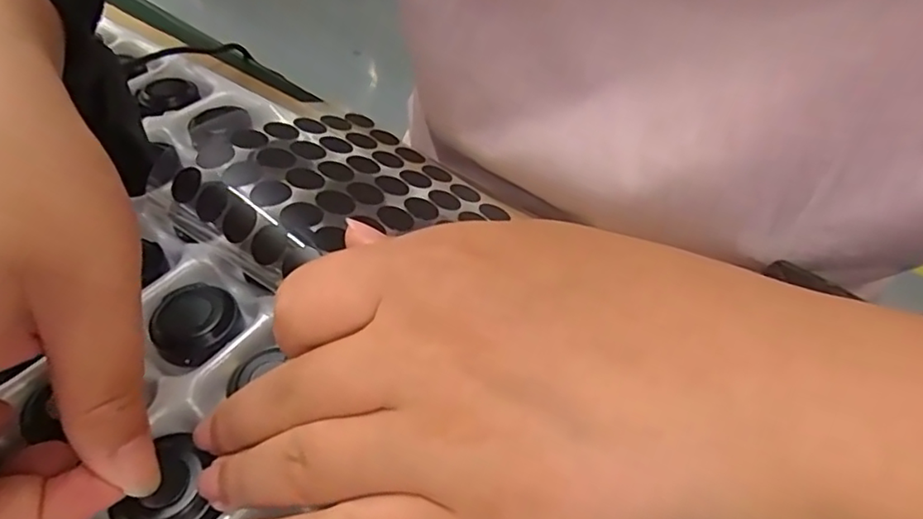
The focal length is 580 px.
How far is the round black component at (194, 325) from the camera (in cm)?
20.3
